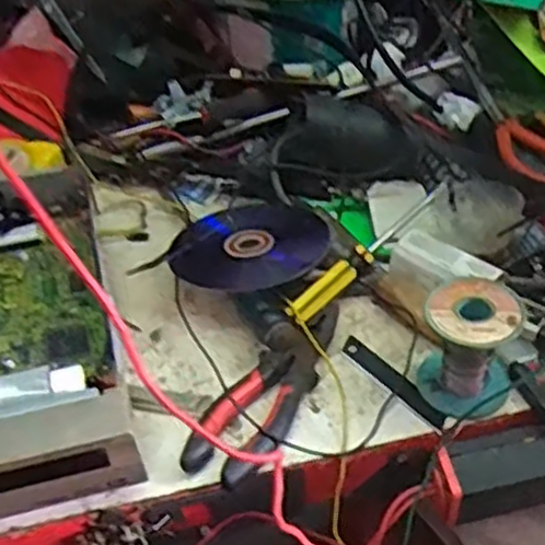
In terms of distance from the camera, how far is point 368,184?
664 millimetres

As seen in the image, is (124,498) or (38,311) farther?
(38,311)

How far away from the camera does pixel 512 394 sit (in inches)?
19.53

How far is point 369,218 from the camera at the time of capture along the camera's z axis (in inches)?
25.71

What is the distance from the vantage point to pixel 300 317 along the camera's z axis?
0.549m

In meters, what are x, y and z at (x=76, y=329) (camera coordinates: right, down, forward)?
(-0.123, 0.039, 0.526)

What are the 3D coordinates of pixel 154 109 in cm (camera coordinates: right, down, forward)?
(-9.5, -13.2, 71.3)

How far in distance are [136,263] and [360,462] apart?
250mm

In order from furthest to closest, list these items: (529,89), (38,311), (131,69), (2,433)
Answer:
1. (131,69)
2. (529,89)
3. (38,311)
4. (2,433)

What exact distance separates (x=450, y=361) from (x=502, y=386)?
4.3 cm

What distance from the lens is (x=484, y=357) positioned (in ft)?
1.593

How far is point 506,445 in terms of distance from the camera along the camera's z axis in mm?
484

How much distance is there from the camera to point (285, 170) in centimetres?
65.6

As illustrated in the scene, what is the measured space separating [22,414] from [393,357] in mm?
240

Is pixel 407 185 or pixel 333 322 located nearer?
pixel 333 322

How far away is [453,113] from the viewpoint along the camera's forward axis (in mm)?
643

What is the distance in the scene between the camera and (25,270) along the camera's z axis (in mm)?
577

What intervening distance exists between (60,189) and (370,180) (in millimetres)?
239

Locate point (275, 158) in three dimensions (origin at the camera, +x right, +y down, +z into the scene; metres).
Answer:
(0.005, -0.088, 0.657)

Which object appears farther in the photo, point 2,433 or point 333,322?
point 333,322

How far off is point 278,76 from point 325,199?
0.110 m

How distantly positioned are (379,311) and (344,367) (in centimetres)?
6.6

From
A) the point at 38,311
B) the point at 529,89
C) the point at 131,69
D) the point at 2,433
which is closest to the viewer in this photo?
the point at 2,433
